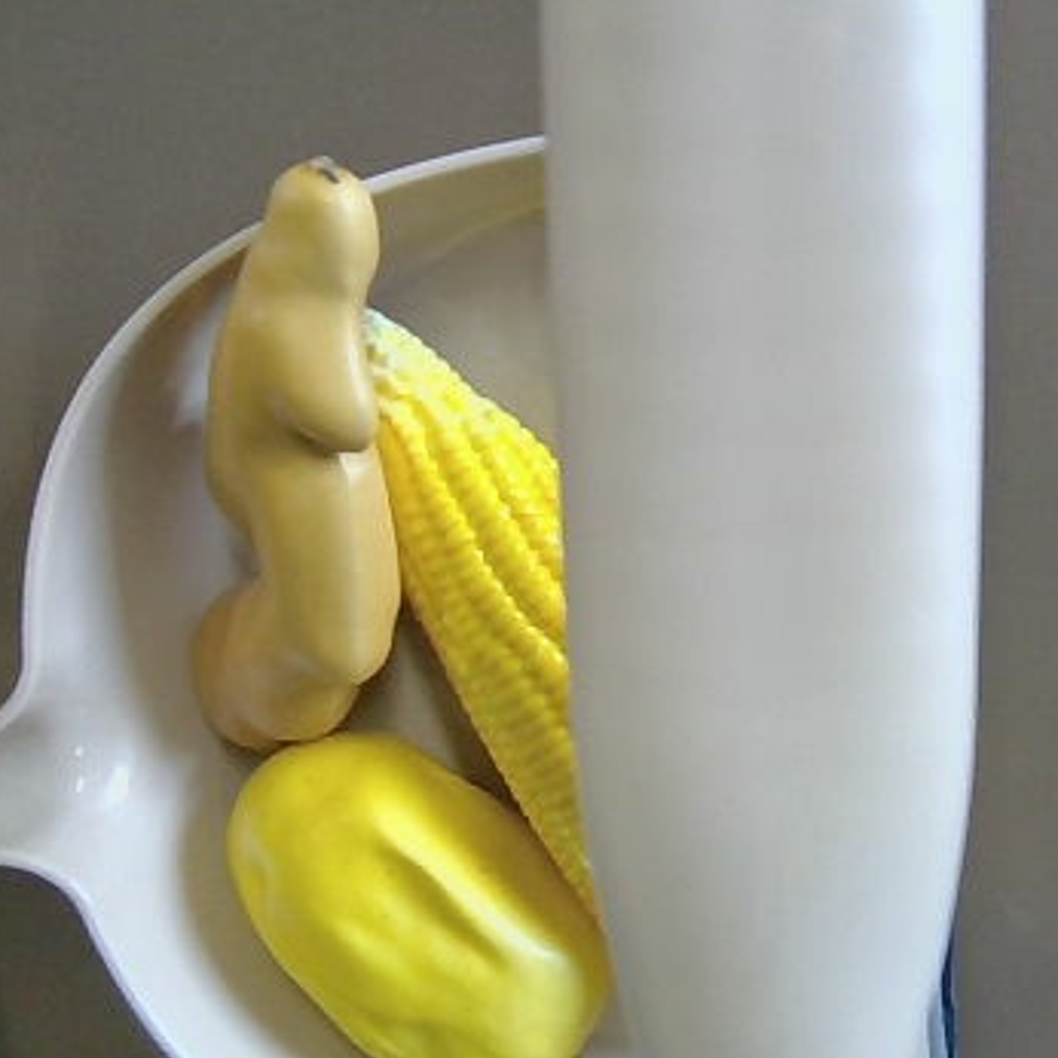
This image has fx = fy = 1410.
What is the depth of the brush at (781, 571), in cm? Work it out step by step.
Real span: about 3.2 cm
Edge pixels: (570, 571), (980, 571)
Span in pixels = 980 - 570 = 410 px
Depth = focal length * real span / span in pixels = 1410 * 3.2 / 410 = 11.0 cm
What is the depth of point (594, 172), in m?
0.107
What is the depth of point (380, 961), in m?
0.289
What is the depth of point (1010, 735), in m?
0.323
